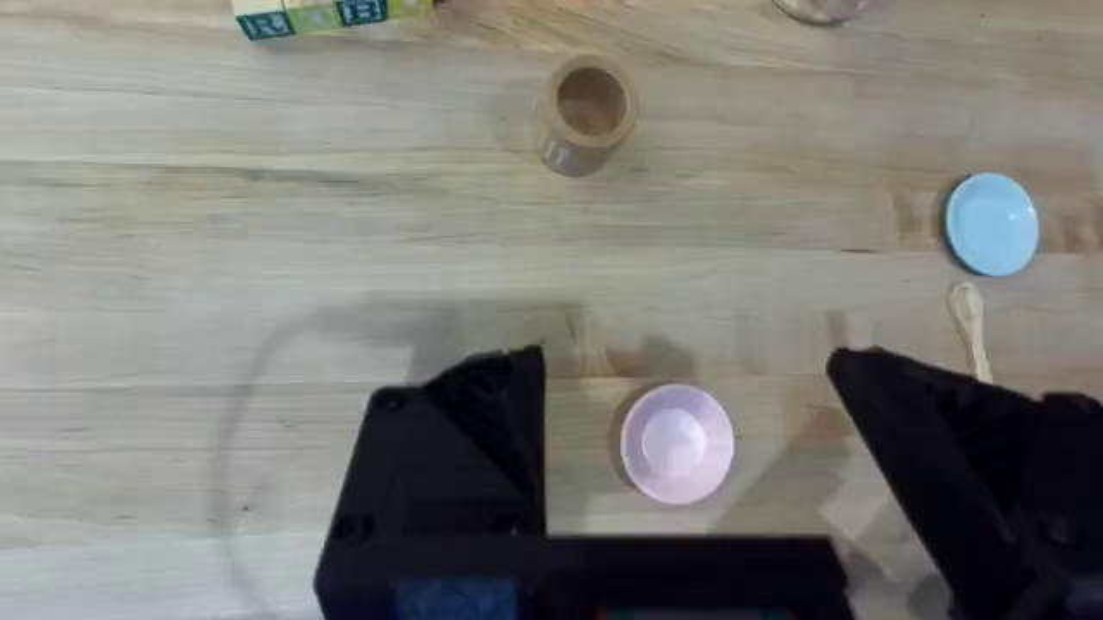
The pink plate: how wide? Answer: 0.08 m
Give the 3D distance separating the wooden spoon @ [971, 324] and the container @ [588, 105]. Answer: 0.33 m
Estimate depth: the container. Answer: 0.42 m
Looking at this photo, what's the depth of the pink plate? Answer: 0.43 m
